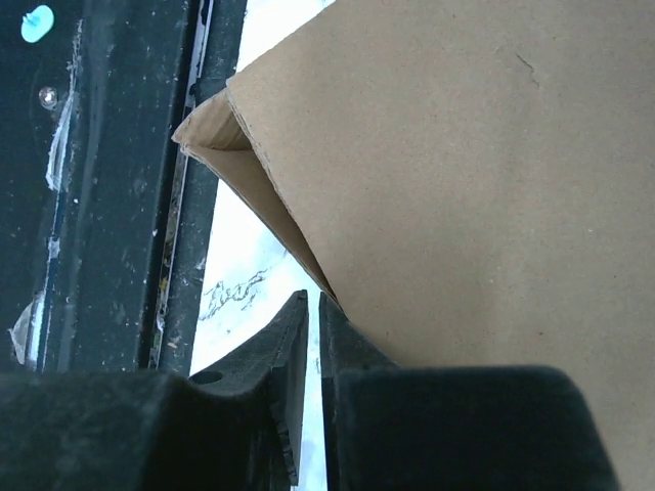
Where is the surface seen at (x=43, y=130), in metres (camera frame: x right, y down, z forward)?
(-0.158, -0.065, 0.218)

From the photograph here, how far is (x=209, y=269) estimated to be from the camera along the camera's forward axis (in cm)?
19.2

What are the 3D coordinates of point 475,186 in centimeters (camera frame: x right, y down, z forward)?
(4.0, -1.7, 11.0)

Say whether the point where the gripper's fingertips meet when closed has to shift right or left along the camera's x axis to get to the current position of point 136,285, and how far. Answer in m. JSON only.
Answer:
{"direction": "left", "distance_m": 0.094}

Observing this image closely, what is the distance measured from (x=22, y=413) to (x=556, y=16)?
0.137 metres

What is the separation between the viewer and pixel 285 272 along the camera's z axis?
18.2 cm

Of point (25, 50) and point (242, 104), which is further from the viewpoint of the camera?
point (25, 50)

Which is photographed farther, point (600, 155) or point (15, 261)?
point (15, 261)

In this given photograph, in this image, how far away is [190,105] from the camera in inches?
8.14

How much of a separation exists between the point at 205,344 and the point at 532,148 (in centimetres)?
16.0

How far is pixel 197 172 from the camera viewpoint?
0.691 ft

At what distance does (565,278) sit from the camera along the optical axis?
10.7cm

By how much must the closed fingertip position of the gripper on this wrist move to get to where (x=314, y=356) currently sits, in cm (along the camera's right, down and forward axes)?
(-0.1, 2.8, 2.9)

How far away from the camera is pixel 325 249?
0.116 metres

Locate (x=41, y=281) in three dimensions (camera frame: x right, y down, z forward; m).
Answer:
(-0.159, 0.018, 0.218)

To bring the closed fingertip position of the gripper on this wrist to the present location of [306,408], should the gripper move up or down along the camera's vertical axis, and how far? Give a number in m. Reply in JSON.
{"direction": "down", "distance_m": 0.052}

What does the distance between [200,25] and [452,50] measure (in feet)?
0.496

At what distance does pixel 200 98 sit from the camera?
0.678ft

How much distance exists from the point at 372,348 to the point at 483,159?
6.0 centimetres

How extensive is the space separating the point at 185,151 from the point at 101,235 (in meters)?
0.108

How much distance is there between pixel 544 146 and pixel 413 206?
0.038m

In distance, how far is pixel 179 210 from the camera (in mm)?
213

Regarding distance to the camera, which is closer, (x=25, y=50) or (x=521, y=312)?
(x=521, y=312)

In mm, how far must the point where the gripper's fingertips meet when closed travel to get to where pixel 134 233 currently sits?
114

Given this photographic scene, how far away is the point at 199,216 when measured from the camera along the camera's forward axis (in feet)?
0.689
